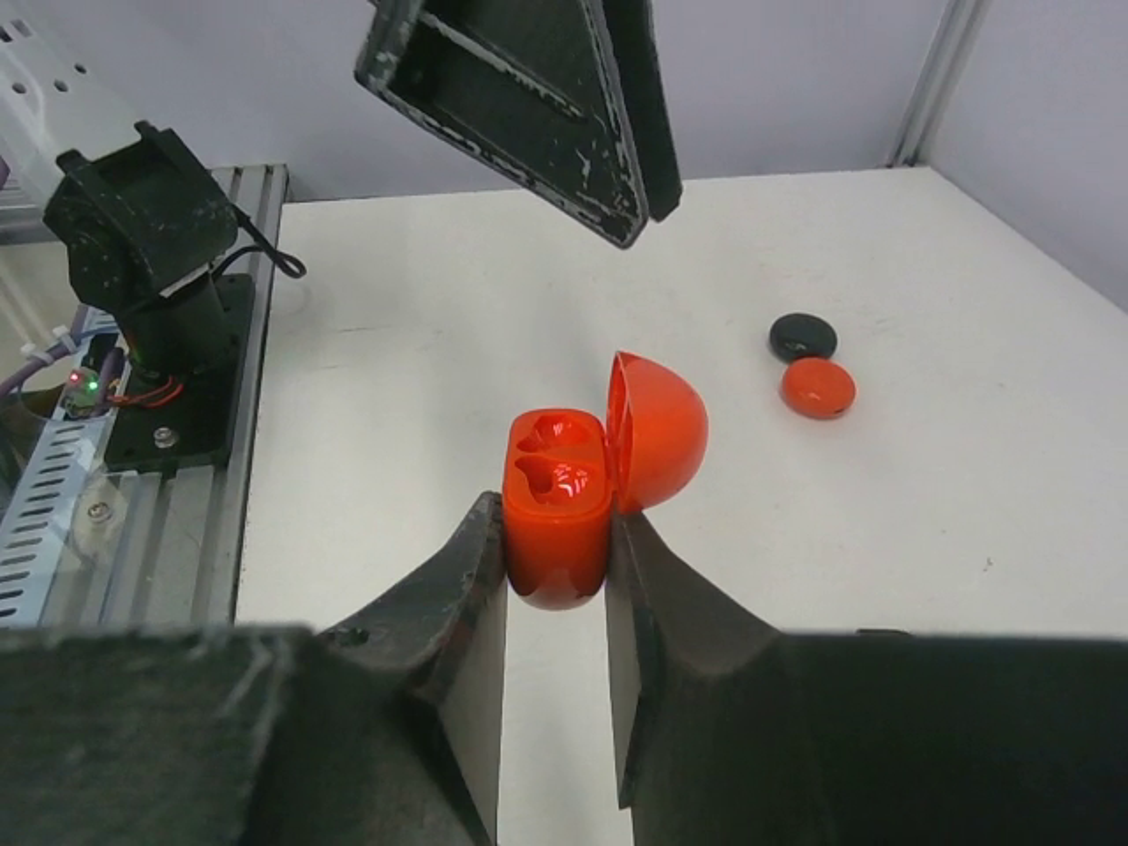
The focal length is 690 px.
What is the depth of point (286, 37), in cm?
61.1
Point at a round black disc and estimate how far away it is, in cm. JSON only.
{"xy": [801, 335], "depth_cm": 50.1}
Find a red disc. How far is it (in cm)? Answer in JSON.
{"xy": [816, 386], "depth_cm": 46.3}
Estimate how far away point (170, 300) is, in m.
0.415
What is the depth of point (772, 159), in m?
0.804
